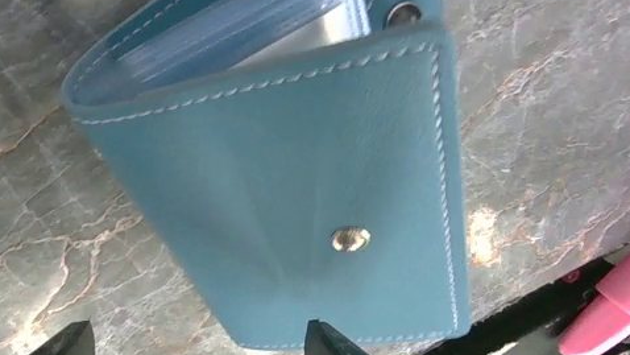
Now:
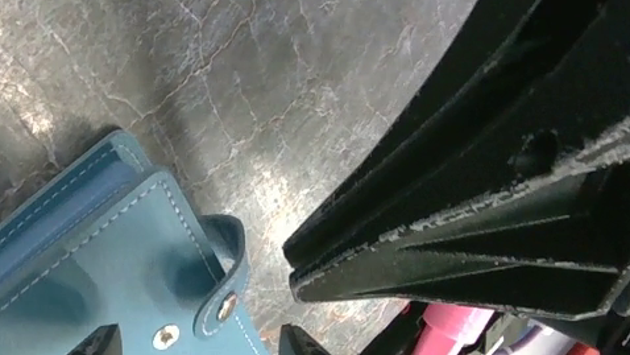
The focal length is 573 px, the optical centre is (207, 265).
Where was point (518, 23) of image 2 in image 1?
out of view
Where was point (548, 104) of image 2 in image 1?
out of view
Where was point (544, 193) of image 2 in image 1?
out of view
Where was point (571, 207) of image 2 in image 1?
out of view
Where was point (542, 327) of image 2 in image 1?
out of view
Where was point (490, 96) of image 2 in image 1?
out of view
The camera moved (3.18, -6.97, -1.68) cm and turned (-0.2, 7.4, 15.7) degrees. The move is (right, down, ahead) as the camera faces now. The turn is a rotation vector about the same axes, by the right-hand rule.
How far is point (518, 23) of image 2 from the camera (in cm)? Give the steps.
Match in image 1: out of view, so can't triangulate
Depth ~ 11.2 cm
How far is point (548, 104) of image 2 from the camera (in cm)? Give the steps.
Match in image 1: out of view, so can't triangulate
Depth ~ 10.4 cm
